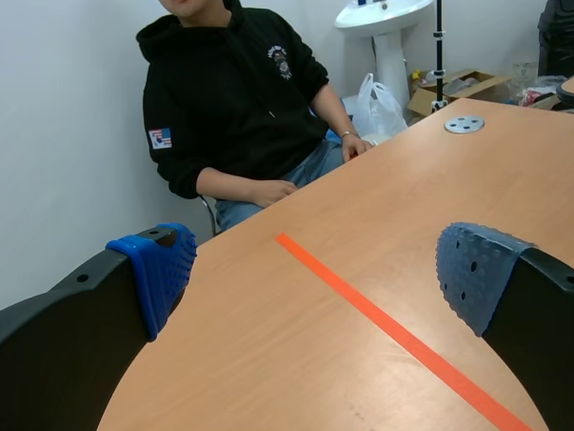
Need depth of the spot at pixel (227, 37) from the camera. Use millimeters. No need to be exact. Say it as you would aloud.
Answer:
Eight hundred seventy-three millimetres.
Who's closer to the camera, the spot at pixel (207, 35) or the spot at pixel (544, 41)?
Answer:
The spot at pixel (207, 35).
Which has more distance from the camera: the spot at pixel (372, 164) or the spot at pixel (226, 30)?
Answer:
The spot at pixel (226, 30).
What's the depth to the spot at pixel (347, 84) (millimeters)? No need to be exact. Say it as you would aloud.
Answer:
Two thousand seven hundred forty-six millimetres.
Please report the distance between the lens and the spot at pixel (126, 188). Use millimeters. No need to be exact. Say it as you would aloud.
Answer:
Nine hundred seventy-four millimetres.
